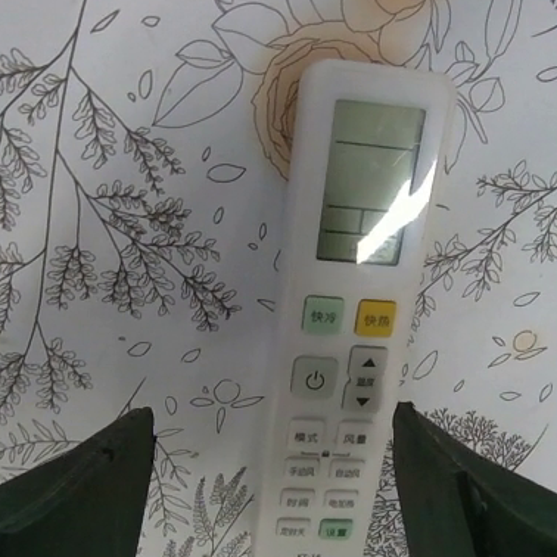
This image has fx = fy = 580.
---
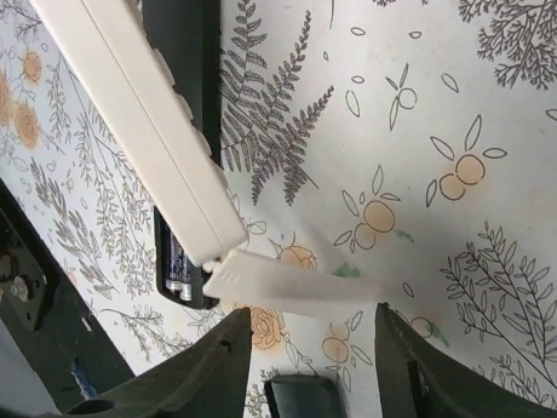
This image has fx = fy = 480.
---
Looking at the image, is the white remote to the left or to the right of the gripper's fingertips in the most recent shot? left
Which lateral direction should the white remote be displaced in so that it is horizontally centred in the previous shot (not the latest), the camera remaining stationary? left
